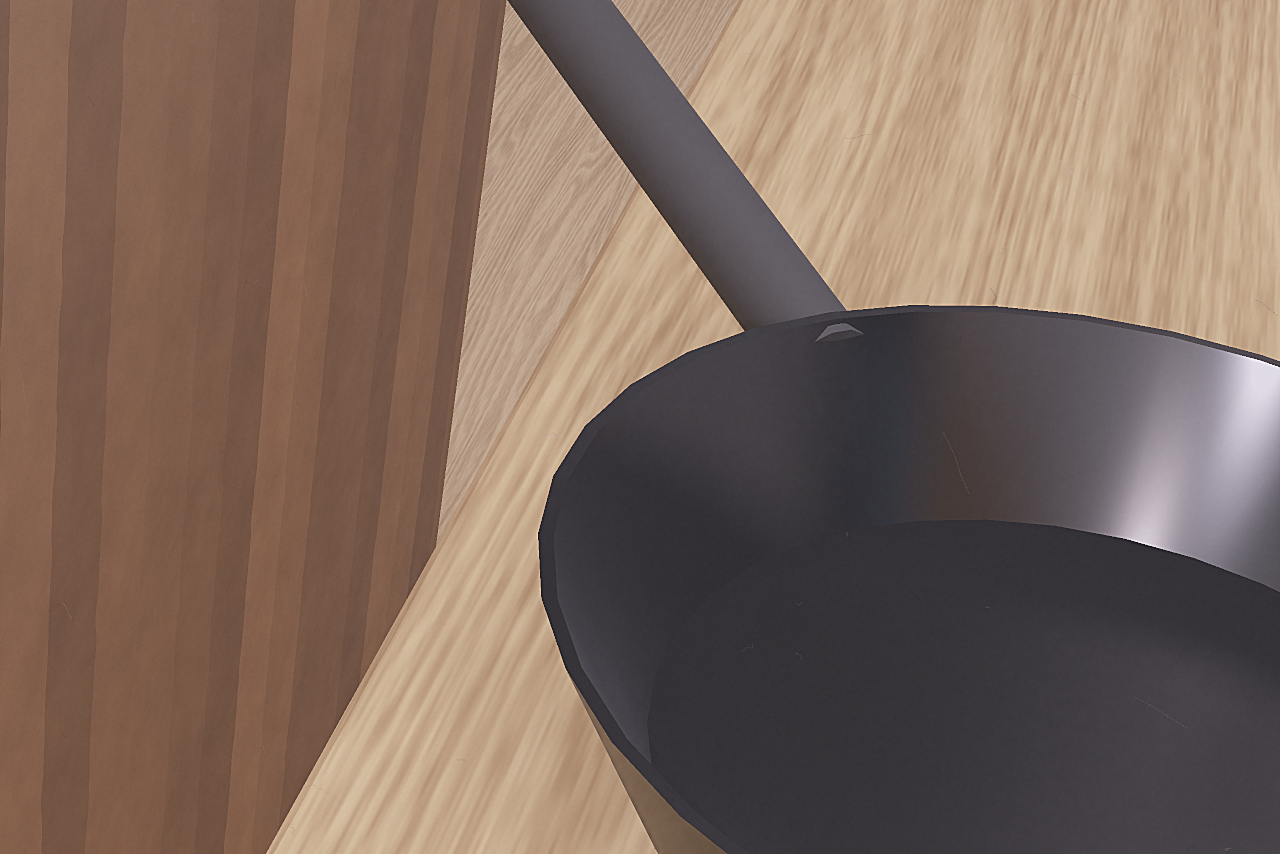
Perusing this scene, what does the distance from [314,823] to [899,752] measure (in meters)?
0.118

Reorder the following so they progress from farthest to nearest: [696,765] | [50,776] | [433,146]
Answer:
[433,146]
[50,776]
[696,765]

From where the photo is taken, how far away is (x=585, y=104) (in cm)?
65.5

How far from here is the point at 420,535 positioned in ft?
6.771

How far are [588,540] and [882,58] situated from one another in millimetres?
358

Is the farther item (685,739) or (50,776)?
(50,776)

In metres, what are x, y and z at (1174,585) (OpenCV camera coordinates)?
(0.120, 0.036, 0.592)

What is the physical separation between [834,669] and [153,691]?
93.9cm

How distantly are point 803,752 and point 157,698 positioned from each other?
970mm

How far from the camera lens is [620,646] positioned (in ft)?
1.700

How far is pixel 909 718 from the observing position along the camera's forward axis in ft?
1.754

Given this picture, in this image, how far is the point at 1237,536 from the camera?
600 mm

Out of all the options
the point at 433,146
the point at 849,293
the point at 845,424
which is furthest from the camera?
the point at 433,146

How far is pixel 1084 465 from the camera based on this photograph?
1.986ft

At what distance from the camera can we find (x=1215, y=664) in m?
0.567

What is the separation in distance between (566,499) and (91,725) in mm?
873

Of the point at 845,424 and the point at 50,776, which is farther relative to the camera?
the point at 50,776

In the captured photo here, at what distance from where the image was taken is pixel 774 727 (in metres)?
0.526

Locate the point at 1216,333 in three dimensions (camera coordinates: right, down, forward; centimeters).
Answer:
(15.5, -2.5, 70.8)

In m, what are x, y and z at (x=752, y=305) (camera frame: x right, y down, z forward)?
(0.026, -0.028, 0.599)

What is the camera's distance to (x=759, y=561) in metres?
0.575

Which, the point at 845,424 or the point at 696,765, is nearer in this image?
the point at 696,765
